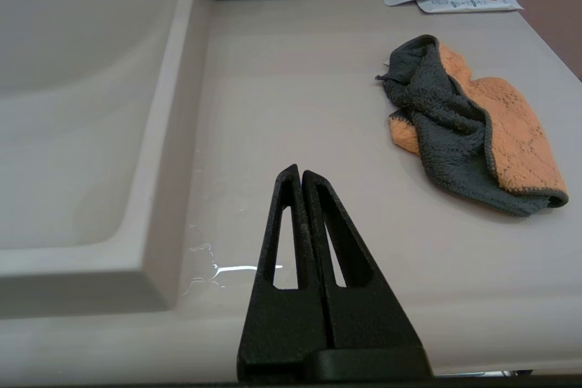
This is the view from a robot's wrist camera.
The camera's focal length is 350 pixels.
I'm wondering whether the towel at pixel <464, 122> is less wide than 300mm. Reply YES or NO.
YES
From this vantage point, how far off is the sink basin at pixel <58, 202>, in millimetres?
303mm
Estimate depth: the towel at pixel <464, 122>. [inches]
11in
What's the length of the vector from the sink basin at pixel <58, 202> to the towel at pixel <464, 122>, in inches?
14in
